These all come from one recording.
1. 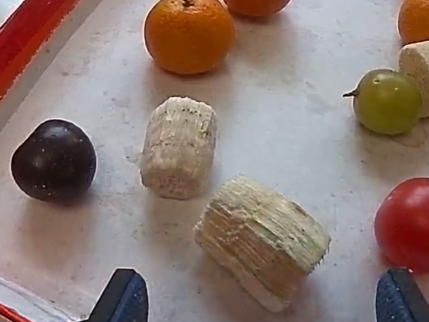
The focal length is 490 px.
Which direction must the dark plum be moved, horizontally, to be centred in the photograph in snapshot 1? right
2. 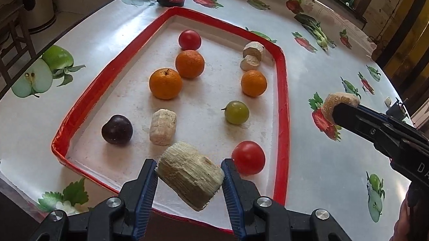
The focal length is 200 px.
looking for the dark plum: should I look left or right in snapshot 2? left
